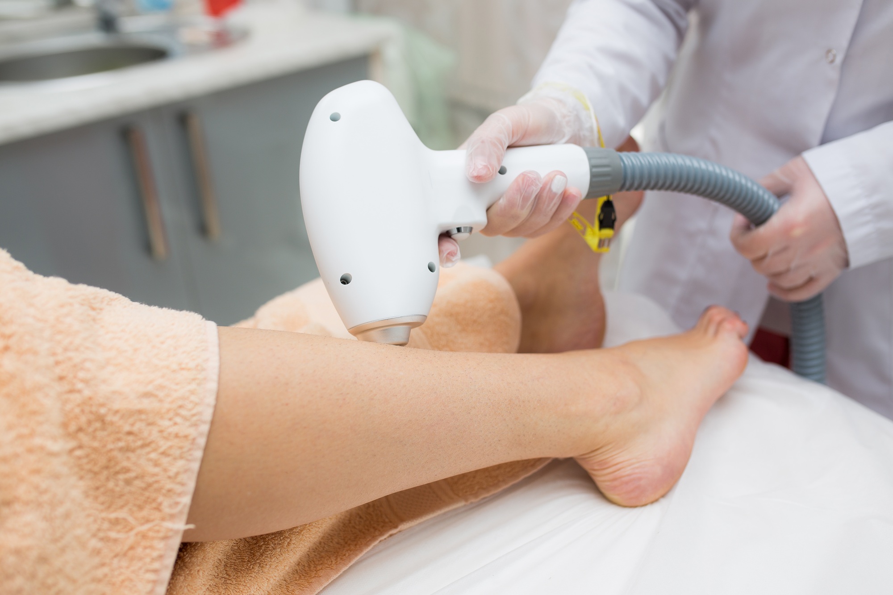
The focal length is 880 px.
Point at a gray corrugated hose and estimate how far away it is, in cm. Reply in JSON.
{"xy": [731, 197], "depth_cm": 85.2}
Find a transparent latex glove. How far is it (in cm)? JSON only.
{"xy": [528, 188], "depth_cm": 74.9}
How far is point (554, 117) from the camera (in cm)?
83.7
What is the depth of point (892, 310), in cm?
95.7
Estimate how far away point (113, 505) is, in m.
0.590
